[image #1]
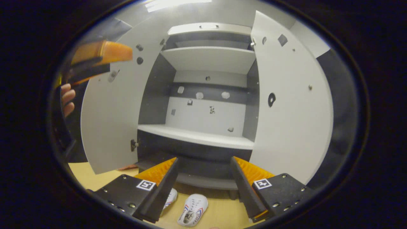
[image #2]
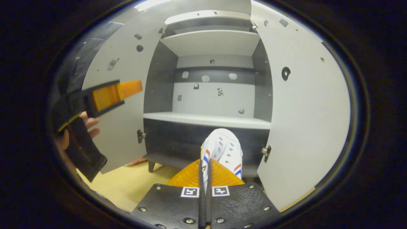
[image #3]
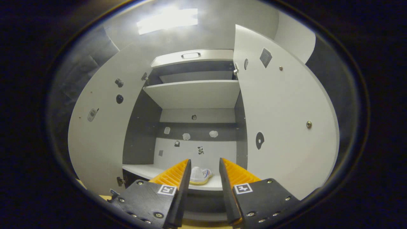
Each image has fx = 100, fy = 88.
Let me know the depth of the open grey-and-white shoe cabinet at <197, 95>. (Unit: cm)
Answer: 52.8 centimeters
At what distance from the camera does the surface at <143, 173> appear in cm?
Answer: 27.5 centimeters
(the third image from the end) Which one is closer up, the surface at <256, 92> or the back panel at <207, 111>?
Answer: the surface at <256, 92>
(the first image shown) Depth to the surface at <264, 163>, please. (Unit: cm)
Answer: 20.1 centimeters
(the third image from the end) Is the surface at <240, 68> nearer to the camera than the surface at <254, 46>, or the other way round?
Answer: the surface at <254, 46>
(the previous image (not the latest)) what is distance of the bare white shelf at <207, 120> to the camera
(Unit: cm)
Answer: 30.5 centimeters
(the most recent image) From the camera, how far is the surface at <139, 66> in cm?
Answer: 40.0 centimeters
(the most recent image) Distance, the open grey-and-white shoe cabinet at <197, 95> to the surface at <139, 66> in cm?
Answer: 37.2 centimeters
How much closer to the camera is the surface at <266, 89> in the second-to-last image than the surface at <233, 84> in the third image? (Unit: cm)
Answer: 8.4 centimeters
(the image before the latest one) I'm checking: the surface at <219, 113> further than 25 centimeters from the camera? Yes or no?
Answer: yes
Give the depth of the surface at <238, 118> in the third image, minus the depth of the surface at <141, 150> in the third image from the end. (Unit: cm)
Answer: 11.4 centimeters
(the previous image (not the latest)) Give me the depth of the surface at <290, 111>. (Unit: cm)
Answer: 16.9 centimeters
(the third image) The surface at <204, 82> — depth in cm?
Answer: 42.9 centimeters
